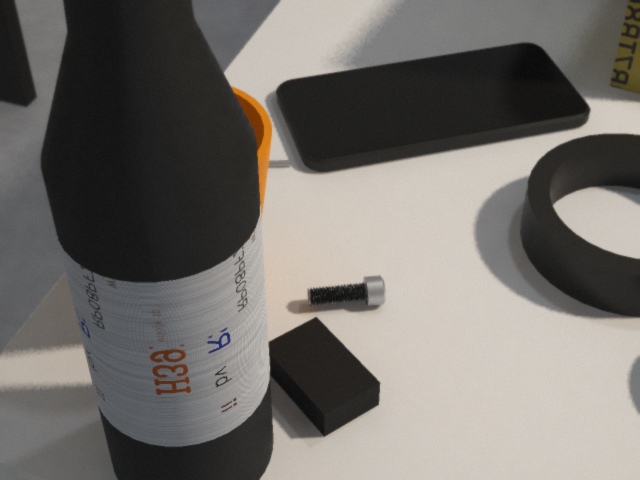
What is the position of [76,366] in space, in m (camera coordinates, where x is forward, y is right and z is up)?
(0.407, -0.097, -0.050)

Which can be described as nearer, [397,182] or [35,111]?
[397,182]

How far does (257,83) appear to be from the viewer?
55.2cm

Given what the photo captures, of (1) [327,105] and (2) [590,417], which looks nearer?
(2) [590,417]

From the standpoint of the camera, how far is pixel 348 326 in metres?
0.42

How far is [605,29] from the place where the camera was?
592mm

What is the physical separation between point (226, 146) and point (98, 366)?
0.297 feet

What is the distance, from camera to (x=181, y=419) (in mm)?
321

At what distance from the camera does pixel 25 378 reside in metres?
0.40

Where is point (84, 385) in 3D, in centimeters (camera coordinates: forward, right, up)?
(40.0, -9.2, -5.7)

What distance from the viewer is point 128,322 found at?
292mm

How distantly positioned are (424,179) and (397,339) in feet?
0.34

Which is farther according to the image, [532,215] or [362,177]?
[362,177]

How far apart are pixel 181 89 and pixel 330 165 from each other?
24.0 cm

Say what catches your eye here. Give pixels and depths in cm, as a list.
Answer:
- phone (428,106): 52.2 cm
- block (322,376): 38.6 cm

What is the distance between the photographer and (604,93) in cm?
54.5

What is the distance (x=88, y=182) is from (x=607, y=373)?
9.18 inches

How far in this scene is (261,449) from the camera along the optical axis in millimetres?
360
